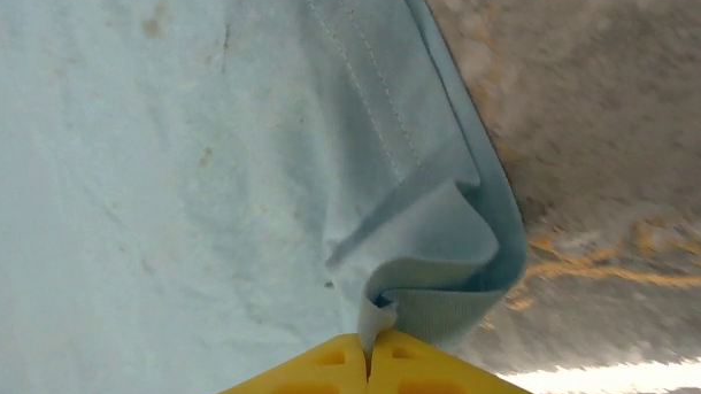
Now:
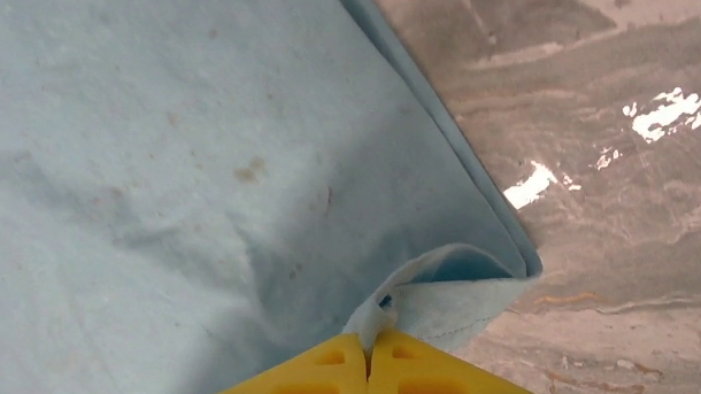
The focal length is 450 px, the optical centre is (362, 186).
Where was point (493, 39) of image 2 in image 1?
out of view
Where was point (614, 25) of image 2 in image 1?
out of view
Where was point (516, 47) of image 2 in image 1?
out of view
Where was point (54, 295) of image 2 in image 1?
out of view
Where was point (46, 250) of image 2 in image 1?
out of view
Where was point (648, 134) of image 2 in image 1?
out of view
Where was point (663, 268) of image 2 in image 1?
out of view
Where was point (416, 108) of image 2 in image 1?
out of view
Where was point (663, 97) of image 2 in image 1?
out of view
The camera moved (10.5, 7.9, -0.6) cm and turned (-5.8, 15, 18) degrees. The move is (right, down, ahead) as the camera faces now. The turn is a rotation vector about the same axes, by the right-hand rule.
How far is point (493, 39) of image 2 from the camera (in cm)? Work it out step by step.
Same point in image 1: out of view, so can't triangulate
Depth by eye: about 12.3 cm
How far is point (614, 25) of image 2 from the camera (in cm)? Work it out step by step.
Same point in image 1: out of view, so can't triangulate
Depth by eye: about 11.5 cm
